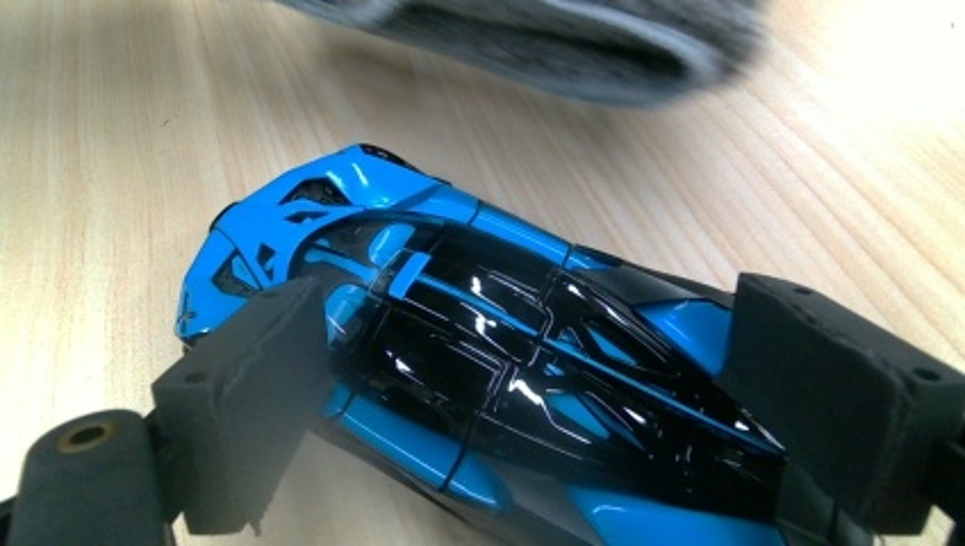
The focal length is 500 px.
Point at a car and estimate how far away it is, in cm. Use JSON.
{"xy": [524, 392], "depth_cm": 8.0}
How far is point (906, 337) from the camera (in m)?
0.127
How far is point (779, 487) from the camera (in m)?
0.074
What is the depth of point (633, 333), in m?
0.086
